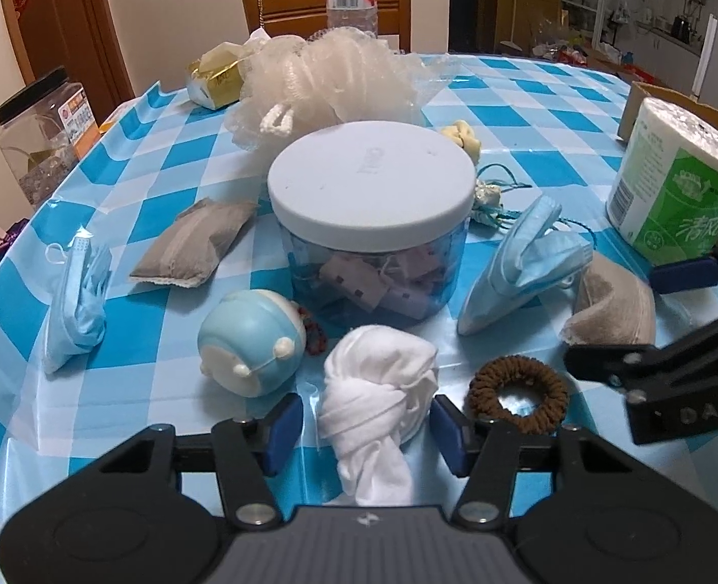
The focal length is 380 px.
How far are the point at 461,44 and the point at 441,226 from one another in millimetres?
4044

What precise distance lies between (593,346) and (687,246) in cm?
14.6

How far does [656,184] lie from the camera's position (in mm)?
187

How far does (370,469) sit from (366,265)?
8.2 centimetres

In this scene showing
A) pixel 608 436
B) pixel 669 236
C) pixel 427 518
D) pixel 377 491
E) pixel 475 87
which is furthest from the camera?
pixel 475 87

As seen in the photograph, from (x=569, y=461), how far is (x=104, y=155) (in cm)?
47.6

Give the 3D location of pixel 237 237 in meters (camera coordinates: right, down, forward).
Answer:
(-0.083, -0.038, 0.249)

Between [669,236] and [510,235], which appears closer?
[510,235]

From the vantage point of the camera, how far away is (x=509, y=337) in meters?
0.187

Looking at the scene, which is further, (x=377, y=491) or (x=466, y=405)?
(x=466, y=405)

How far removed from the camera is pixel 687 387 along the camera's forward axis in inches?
3.23

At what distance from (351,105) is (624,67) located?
367.3cm

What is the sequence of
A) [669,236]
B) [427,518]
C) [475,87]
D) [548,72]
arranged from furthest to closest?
[548,72] → [475,87] → [669,236] → [427,518]

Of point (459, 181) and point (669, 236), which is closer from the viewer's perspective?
point (459, 181)

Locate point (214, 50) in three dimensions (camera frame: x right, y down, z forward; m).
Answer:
(-0.187, -0.314, 0.392)

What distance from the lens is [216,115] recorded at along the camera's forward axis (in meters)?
0.404

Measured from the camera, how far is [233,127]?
23.6cm

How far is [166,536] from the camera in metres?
0.047

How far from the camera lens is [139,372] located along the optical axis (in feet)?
0.603

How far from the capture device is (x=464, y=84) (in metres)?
0.433

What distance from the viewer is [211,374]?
0.512 ft

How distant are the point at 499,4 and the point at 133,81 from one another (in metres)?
3.145

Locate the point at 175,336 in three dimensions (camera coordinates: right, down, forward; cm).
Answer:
(-10.5, 2.5, 19.9)
